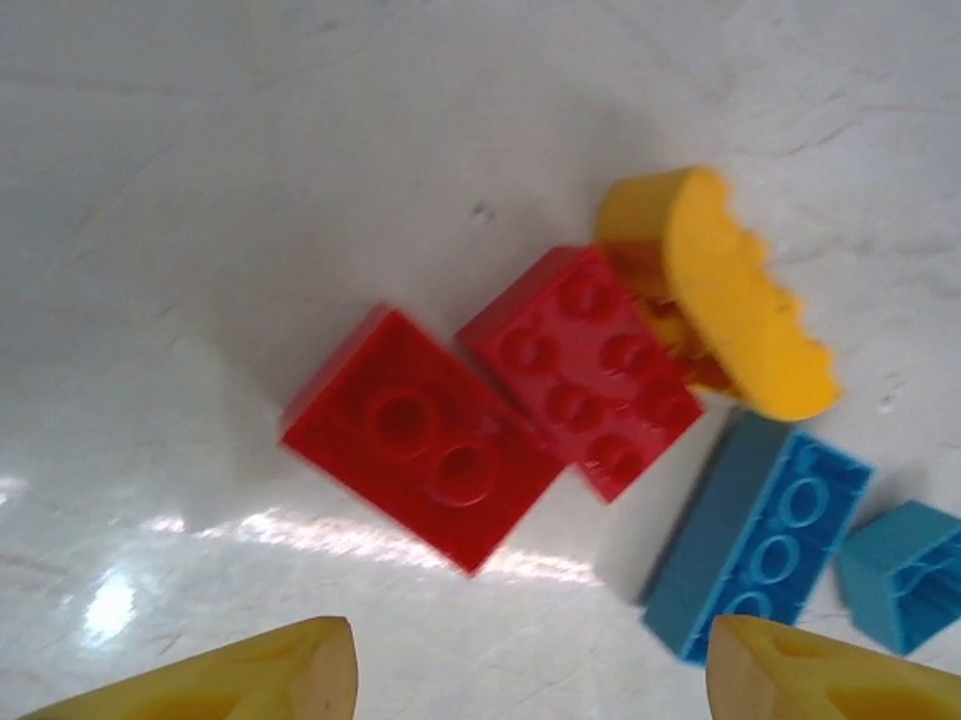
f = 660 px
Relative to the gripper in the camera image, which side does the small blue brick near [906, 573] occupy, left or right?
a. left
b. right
b
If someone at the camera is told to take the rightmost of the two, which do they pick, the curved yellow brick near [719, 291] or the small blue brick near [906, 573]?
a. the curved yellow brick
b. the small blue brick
b
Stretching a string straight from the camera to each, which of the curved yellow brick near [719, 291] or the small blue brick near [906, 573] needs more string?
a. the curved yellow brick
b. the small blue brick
b
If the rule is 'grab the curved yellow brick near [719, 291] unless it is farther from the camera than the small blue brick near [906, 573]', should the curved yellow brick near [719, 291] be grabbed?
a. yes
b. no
a
